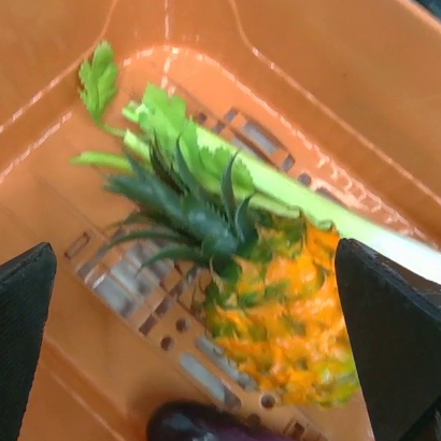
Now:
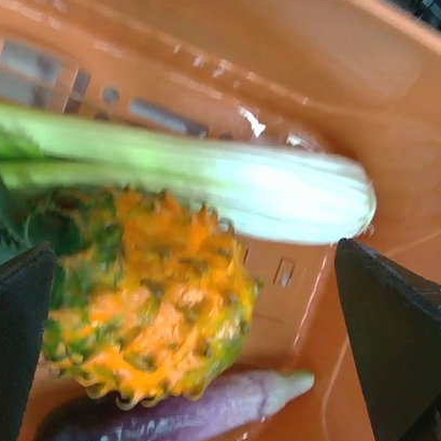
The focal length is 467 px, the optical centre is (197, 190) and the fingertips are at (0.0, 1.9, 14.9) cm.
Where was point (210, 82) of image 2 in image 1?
[383, 193]
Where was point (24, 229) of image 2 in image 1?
[235, 216]
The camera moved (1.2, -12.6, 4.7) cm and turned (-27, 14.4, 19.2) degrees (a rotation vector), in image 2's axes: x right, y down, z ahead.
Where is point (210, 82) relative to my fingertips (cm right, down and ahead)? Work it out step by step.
In image 1: (383, 193)
Lens distortion: small
Without the rotation = (383, 193) rotated by (27, -14.4, -19.2) degrees = (225, -83)
Parallax in y = -83 - 82 = -165 px
Pixels from centre = -83 - 190 = -273 px
Depth = (focal length · move down - pixels from centre · move ahead) / parallax = (467 · (-12.6) - (-273) · 4.7) / (-165) = (-5884.2 - (-1283.1)) / (-165) = -4601.1 / (-165) = 27.9 cm
Right of the camera = (x - centre x) · depth / focal length = (210 - 197) · 27.9 / 467 = 0.8 cm
Down from the camera = (y - centre y) · depth / focal length = (82 - 190) · 27.9 / 467 = -6.5 cm
From the fingertips = (right, down, depth) - fingertips = (0.8, -6.5, 27.9) - (0.0, 1.9, 14.9) = (0.8, -8.4, 13.0) cm
Would closing now pinch that exact spot? no
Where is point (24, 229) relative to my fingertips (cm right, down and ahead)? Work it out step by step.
In image 1: (235, 216)
Lens distortion: small
Without the rotation = (235, 216) rotated by (27, -14.4, -19.2) degrees = (82, -9)
Parallax in y = -9 - 229 = -238 px
Pixels from centre = -9 - 190 = -199 px
Depth = (focal length · move down - pixels from centre · move ahead) / parallax = (467 · (-12.6) - (-199) · 4.7) / (-238) = (-5884.2 - (-935.3)) / (-238) = -4948.9 / (-238) = 20.8 cm
Right of the camera = (x - centre x) · depth / focal length = (24 - 197) · 20.8 / 467 = -7.7 cm
Down from the camera = (y - centre y) · depth / focal length = (229 - 190) · 20.8 / 467 = 1.7 cm
From the fingertips = (right, down, depth) - fingertips = (-7.7, 1.7, 20.8) - (0.0, 1.9, 14.9) = (-7.7, -0.2, 5.9) cm
Would closing now pinch that exact spot? no
